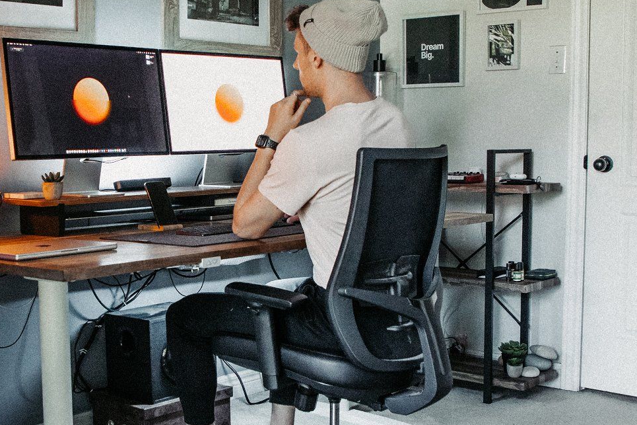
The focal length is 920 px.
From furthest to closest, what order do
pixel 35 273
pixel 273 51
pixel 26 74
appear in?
pixel 273 51 > pixel 26 74 > pixel 35 273

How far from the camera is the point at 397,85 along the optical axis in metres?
4.28

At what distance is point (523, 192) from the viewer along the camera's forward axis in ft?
12.0

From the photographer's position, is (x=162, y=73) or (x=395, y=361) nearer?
(x=395, y=361)

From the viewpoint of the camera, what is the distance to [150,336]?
2.87 meters

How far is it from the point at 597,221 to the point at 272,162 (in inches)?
74.6

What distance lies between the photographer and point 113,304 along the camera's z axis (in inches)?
126

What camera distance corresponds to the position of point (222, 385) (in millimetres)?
3253

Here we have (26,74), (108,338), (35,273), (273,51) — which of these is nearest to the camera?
(35,273)

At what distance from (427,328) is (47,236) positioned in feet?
3.61

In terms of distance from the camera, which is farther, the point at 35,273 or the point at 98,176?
the point at 98,176

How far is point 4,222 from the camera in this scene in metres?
2.77

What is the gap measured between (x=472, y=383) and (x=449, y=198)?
930 mm

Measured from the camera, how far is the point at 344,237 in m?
2.15

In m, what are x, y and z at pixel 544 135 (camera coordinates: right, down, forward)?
(0.92, -0.31, 3.91)

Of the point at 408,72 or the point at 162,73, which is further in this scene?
the point at 408,72

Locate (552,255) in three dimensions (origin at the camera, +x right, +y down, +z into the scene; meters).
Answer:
(0.96, 0.18, 3.93)

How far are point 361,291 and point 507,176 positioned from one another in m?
1.87

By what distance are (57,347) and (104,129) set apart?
0.76 meters

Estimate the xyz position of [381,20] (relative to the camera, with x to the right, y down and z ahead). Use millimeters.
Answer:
(161, -501, 2453)

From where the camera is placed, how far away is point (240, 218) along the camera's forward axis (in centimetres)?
242

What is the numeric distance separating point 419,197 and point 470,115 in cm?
191

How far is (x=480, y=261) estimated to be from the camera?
4100 mm
